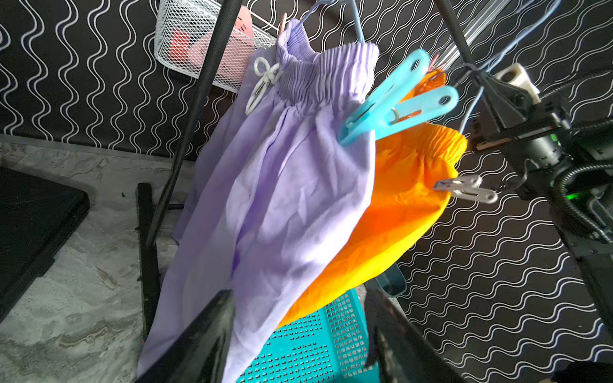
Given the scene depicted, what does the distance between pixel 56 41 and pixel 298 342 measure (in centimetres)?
72.7

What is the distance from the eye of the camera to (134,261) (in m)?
0.421

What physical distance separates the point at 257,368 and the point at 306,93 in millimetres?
481

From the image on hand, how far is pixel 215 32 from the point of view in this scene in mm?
197

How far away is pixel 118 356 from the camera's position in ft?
1.095

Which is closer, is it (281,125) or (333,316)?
(281,125)

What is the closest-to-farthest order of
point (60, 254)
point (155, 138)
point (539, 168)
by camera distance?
point (539, 168) < point (60, 254) < point (155, 138)

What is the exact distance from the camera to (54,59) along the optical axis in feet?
1.294

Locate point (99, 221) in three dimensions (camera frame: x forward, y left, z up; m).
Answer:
(0.426, 0.405, -0.075)

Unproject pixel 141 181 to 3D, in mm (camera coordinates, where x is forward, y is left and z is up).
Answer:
(524, 393, 2)

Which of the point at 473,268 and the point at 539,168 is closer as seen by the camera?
the point at 539,168

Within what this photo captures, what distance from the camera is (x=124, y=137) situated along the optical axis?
0.540m

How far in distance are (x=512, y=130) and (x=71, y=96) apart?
780 millimetres

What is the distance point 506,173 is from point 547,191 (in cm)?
40.3

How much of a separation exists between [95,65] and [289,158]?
51.7cm

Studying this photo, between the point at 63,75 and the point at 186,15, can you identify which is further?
the point at 63,75

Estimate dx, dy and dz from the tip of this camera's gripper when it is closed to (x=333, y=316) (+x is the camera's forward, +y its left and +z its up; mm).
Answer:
(461, -79, -276)

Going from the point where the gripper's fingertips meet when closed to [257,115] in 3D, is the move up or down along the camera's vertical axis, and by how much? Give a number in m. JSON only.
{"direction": "up", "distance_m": 0.118}

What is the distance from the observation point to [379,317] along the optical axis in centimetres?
8.2

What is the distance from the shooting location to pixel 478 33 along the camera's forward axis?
26.67 inches

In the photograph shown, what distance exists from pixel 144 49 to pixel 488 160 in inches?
36.44

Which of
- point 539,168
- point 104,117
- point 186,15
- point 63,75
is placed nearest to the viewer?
point 539,168

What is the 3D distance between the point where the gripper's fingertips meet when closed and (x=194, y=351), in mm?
47

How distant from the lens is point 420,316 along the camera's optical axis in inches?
30.10

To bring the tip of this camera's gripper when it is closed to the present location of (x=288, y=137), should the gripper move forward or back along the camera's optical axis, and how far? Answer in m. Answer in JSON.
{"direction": "forward", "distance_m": 0.081}

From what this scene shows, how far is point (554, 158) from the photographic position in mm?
273

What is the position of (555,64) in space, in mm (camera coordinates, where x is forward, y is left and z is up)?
(548, -649, 282)
